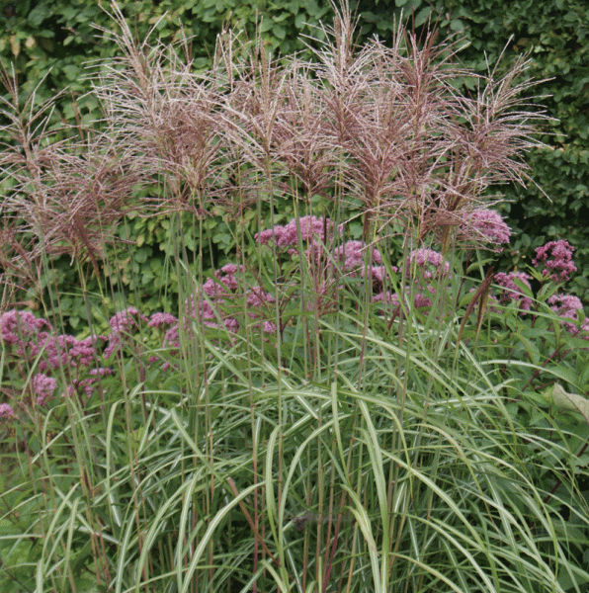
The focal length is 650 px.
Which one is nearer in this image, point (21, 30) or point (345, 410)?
point (345, 410)

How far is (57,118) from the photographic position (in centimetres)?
541

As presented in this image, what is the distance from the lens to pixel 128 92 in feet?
6.31

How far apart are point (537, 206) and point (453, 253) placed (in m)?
2.39

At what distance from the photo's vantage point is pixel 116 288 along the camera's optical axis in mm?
5344

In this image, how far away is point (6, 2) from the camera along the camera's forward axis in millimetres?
5598

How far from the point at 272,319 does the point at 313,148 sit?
3.40ft

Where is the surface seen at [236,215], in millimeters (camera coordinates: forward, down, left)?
(2100, -260, 187)

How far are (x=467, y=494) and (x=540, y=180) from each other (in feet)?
9.36

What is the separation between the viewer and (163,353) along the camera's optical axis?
2.91 m

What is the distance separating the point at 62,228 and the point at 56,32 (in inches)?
176

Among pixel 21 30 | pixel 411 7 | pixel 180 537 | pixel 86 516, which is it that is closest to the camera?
pixel 180 537

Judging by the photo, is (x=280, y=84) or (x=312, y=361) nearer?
(x=280, y=84)

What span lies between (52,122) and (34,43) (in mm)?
658

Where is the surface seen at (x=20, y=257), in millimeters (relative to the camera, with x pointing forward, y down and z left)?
(2135, -128, 901)

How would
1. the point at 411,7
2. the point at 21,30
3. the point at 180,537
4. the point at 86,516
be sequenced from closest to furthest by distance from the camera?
the point at 180,537 → the point at 86,516 → the point at 411,7 → the point at 21,30

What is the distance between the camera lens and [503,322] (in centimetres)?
288

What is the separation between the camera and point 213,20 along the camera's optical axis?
4.75 meters

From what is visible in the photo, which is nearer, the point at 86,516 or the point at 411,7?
the point at 86,516

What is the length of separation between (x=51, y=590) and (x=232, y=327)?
1209mm

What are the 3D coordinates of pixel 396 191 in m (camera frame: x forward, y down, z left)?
(1.84, -0.30, -0.29)

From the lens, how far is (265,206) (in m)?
4.45

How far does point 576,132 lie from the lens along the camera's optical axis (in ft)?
14.0
